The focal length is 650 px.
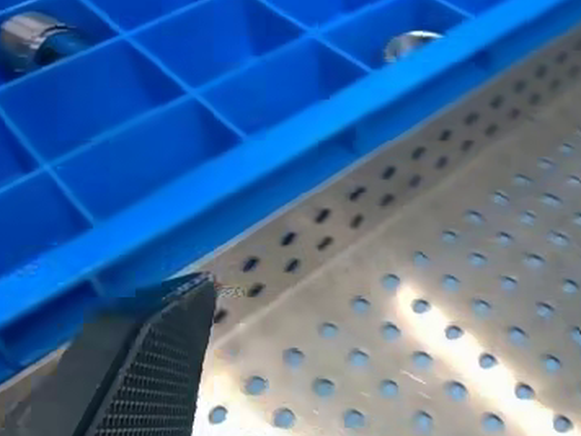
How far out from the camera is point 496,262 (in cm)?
24.8

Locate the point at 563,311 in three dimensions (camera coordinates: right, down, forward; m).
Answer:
(0.102, 0.035, 0.231)

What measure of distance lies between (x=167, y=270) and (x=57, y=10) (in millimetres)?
167

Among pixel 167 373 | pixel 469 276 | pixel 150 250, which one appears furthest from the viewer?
pixel 469 276

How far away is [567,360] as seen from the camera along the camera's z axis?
0.219 meters

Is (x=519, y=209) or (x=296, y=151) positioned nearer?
(x=296, y=151)

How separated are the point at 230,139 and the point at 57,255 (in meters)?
0.084

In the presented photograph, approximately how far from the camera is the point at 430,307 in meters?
0.237

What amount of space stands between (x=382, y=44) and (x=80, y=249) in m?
0.177

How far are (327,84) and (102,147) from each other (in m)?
0.101

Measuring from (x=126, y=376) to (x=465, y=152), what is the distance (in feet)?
0.752

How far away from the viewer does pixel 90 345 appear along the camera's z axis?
76 millimetres

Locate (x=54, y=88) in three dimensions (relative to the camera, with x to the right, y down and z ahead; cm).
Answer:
(-9.6, -5.3, 27.6)

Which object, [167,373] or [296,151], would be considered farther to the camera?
[296,151]

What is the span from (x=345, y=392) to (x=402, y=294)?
1.76 inches

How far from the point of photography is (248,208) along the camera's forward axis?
0.219 m

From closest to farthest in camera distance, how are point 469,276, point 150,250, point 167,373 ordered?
point 167,373, point 150,250, point 469,276

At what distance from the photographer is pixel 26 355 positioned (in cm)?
18.7

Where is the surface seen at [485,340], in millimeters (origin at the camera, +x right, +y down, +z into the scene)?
(70, 44, 226)

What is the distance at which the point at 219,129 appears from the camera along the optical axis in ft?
0.826

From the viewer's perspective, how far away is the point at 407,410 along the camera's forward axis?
21.2 centimetres

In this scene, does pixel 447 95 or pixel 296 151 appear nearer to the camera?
pixel 296 151

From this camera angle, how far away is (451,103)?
0.810 feet
